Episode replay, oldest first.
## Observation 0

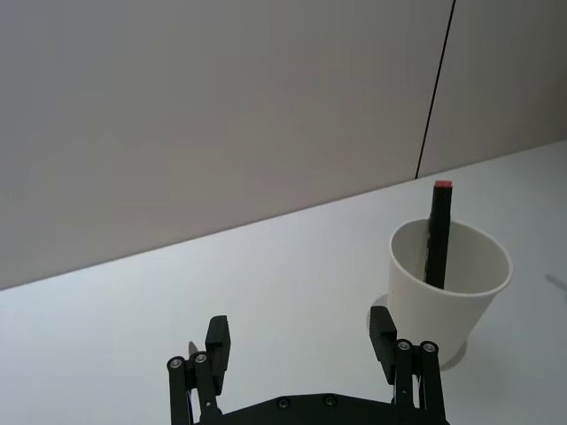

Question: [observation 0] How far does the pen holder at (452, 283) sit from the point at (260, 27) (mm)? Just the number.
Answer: 304

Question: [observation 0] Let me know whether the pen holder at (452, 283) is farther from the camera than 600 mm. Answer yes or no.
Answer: No

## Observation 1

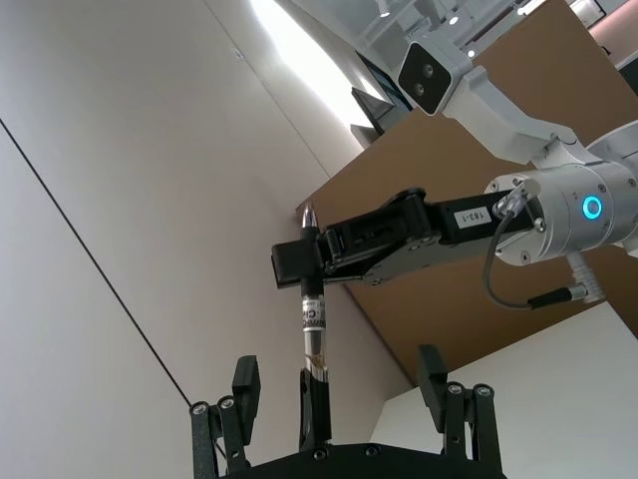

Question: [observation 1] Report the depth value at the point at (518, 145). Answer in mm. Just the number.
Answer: 267

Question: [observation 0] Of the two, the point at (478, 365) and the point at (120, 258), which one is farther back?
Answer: point at (120, 258)

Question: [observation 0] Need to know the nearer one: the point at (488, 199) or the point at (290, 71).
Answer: point at (290, 71)

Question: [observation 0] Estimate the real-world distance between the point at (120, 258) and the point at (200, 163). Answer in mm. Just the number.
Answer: 153

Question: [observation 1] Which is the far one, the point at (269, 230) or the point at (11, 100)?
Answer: point at (269, 230)

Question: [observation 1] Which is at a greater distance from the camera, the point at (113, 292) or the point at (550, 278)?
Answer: point at (550, 278)

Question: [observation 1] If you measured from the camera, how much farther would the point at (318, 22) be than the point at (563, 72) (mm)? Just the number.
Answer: 1963

